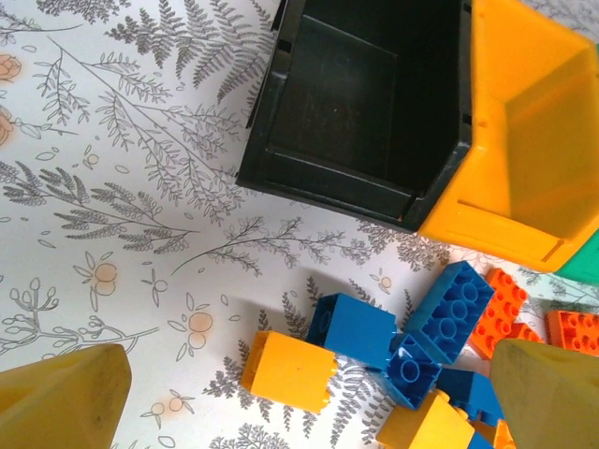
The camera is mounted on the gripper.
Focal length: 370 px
TCP aim correction toward the yellow-orange lego at <287, 369> (mm; use signs: + is right and up) = -10, -76
closest to end effector among the blue lego at <442, 325> and the black bin at <360, 119> = blue lego
remaining gripper advance to the yellow-orange bin at <518, 203> (mm) = 212
remaining stroke from the jaw tips to the yellow-orange lego at <287, 369> (mm) = 65
